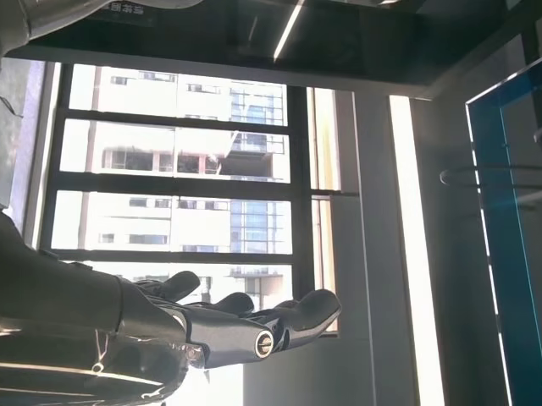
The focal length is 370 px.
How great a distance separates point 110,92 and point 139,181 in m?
0.75

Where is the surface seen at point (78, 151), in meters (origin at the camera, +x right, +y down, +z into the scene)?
(-1.420, -0.379, 2.569)

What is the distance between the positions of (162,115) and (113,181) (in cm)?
64.2

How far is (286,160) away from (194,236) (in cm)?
93.9

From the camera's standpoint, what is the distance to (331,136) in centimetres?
303.1

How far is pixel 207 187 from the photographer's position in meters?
2.74

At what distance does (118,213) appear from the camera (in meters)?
2.56

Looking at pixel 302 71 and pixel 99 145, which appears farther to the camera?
pixel 99 145

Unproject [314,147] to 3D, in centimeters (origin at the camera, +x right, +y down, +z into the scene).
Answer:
(34.3, -44.5, 298.0)

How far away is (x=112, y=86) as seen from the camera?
2748 millimetres

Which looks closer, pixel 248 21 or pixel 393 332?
pixel 248 21

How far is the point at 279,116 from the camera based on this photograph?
2.99m

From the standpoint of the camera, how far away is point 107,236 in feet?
8.21

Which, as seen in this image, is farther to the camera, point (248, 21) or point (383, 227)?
point (383, 227)

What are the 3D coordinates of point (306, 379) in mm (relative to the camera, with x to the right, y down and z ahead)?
(229, 1173, 2423)

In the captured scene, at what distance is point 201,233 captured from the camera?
2.66m

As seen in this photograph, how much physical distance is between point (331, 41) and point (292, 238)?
2.31m

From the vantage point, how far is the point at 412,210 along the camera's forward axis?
1.92m

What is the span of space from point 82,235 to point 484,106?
246.4 centimetres

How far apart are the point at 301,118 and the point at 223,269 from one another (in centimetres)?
136.5

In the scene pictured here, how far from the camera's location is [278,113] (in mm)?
2996
